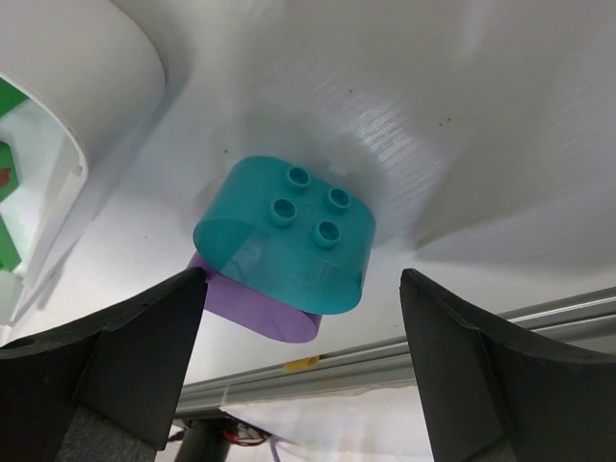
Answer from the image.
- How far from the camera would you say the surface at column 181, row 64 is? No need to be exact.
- The scene depth at the surface at column 181, row 64 is 12 cm.
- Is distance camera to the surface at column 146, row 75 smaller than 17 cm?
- Yep
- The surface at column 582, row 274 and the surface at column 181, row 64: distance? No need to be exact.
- The actual distance between the surface at column 582, row 274 and the surface at column 181, row 64 is close to 16 cm.
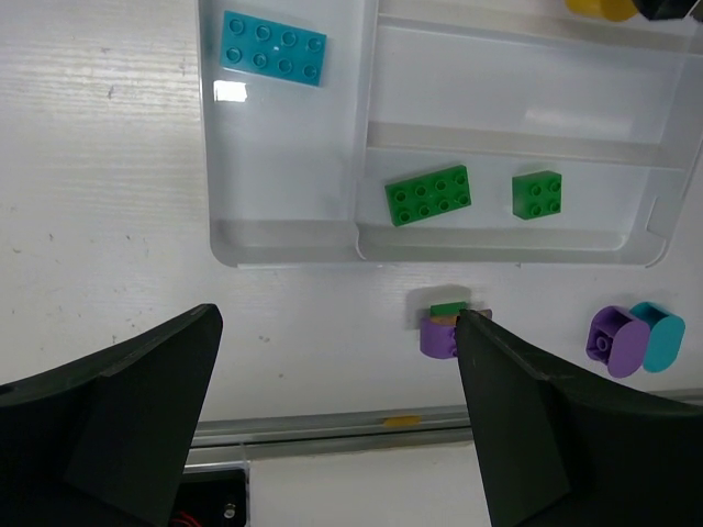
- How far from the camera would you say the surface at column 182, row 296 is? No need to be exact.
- The scene depth at the surface at column 182, row 296 is 34 cm.
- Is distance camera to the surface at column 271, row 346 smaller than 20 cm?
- Nope
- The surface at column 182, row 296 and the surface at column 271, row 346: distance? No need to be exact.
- The actual distance between the surface at column 182, row 296 and the surface at column 271, row 346 is close to 8 cm.
